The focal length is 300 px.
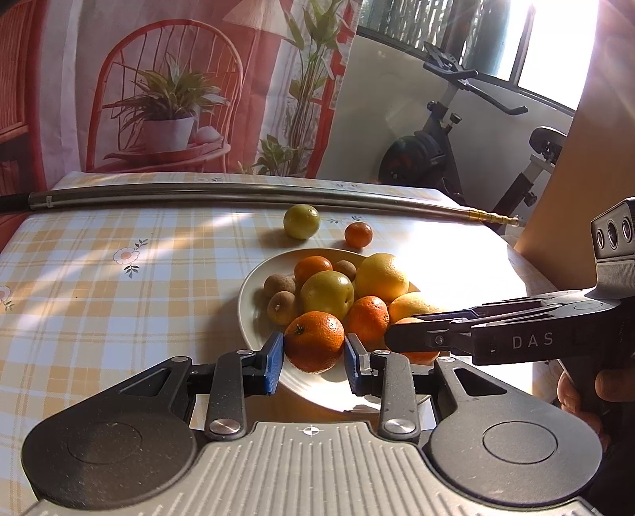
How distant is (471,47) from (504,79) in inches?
14.93

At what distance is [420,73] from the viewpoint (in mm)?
1347

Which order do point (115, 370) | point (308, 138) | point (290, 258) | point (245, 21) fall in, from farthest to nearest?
point (308, 138), point (245, 21), point (290, 258), point (115, 370)

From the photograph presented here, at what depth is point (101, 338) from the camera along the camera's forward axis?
19.7cm

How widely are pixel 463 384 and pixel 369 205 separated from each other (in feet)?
1.469

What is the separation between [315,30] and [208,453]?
1061 millimetres

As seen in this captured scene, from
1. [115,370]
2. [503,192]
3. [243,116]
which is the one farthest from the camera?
[503,192]

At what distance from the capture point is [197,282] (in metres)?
0.280

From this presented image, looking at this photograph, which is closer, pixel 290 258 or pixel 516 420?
pixel 516 420

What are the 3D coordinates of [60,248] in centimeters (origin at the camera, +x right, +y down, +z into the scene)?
(-30.0, -2.4, 26.0)

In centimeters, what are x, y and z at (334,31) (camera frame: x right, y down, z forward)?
(7.8, -82.9, 79.3)

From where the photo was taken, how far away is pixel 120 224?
32.3 cm

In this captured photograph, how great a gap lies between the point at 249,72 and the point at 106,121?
1.342 ft

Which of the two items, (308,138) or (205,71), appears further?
(308,138)

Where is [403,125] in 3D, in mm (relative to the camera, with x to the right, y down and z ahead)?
(530, -836, 1534)

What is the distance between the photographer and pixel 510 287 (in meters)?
0.415

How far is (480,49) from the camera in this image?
1208 mm

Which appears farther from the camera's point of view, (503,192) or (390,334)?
(503,192)

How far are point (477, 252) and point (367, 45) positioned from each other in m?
1.333

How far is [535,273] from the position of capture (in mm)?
498

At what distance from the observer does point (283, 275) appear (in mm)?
274

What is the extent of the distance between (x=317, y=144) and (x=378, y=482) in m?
1.182

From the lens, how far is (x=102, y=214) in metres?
0.332
